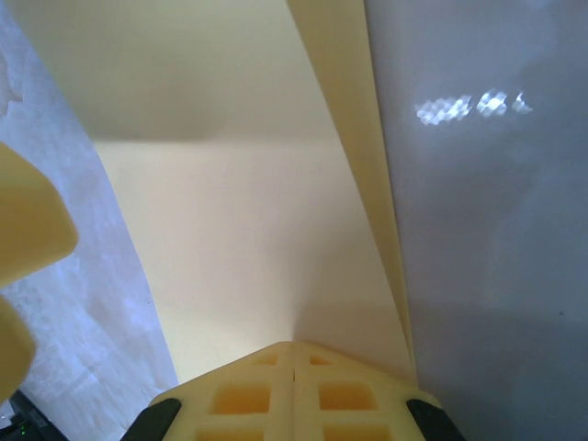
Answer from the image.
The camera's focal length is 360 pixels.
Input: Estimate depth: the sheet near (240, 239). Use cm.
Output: 8.9 cm
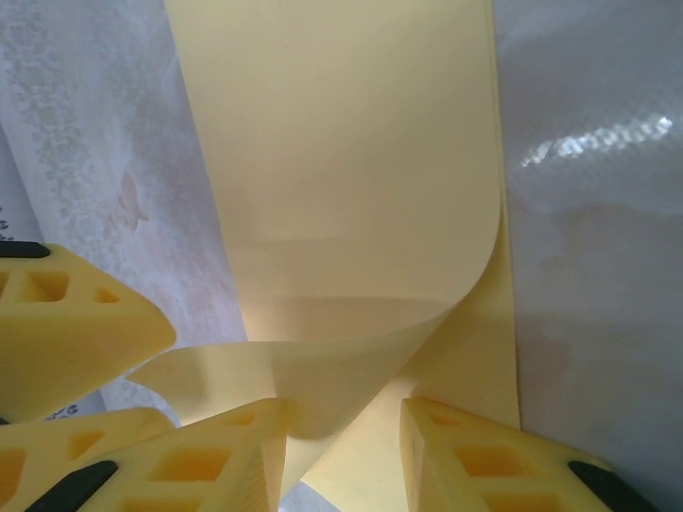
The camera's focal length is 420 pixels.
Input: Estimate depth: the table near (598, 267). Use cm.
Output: 5.6 cm
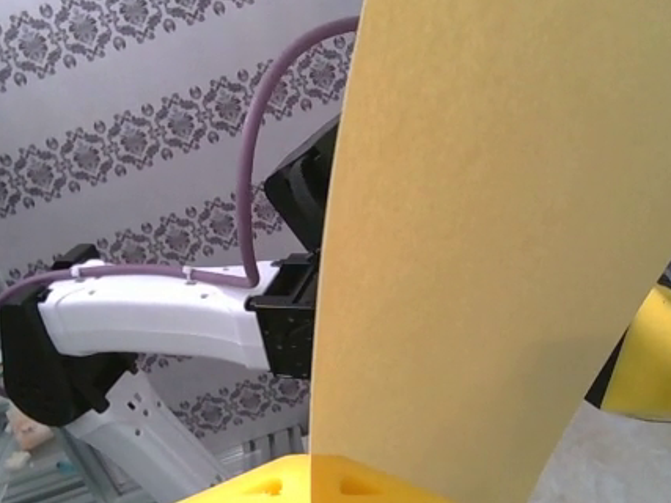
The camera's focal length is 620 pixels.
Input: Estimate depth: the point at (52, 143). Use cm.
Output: 71.2 cm
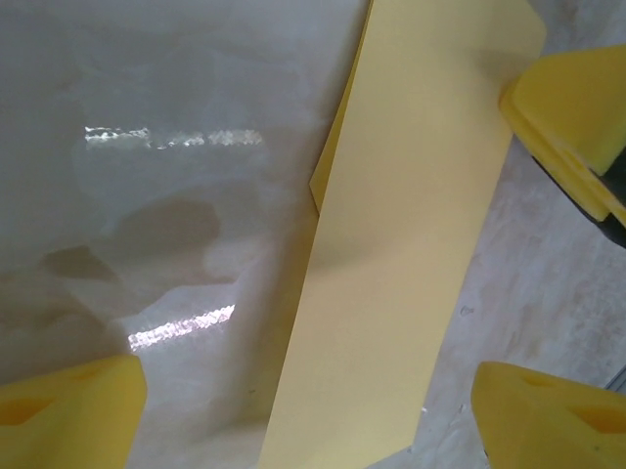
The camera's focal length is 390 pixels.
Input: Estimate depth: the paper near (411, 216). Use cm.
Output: 14.7 cm
